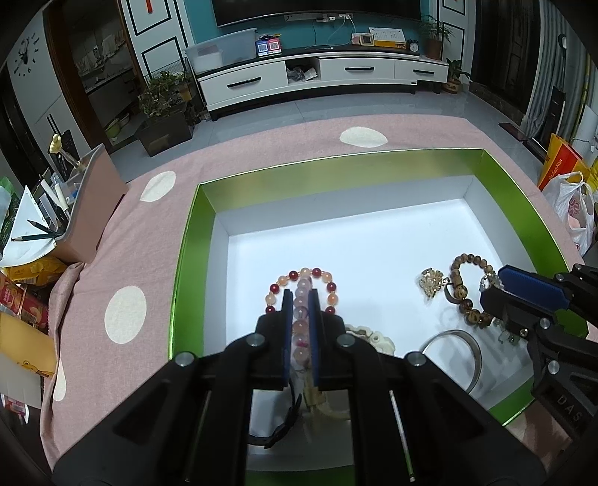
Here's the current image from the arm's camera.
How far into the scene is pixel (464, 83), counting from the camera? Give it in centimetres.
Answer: 161.1
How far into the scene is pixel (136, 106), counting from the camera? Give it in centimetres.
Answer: 236.6
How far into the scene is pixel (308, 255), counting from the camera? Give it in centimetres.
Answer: 20.4
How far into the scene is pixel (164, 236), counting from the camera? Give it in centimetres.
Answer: 24.4
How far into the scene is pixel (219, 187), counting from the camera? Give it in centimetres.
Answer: 17.3
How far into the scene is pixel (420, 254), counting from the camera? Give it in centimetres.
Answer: 18.9
